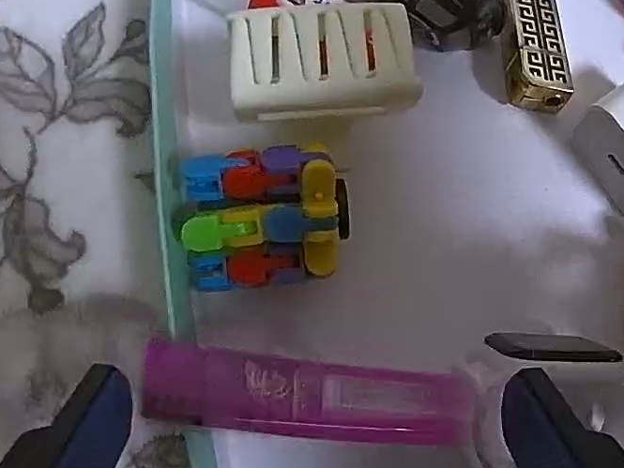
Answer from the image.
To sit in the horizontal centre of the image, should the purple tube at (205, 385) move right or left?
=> right
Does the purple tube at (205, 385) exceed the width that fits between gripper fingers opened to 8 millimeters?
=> Yes.
